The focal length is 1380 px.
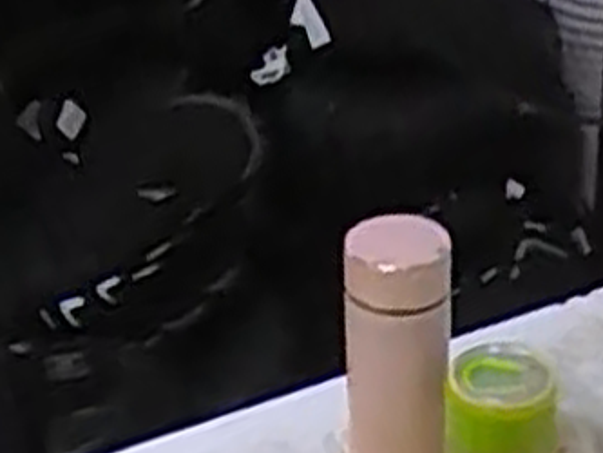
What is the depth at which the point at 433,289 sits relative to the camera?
0.84 meters

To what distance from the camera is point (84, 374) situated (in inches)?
67.28

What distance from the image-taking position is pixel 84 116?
192.8 cm

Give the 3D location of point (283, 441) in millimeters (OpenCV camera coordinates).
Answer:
(-15, 168, 1081)

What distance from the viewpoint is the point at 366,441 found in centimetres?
92.7

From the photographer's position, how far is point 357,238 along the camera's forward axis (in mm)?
863

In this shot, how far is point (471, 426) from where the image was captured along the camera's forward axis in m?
0.81

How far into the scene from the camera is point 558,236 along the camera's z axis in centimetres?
206.8

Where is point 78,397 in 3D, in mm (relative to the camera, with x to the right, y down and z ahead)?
(-267, 207, 1693)

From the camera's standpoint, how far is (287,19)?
6.876ft

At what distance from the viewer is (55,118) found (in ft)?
6.28

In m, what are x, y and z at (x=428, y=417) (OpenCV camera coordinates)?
(0.082, 0.123, 0.886)
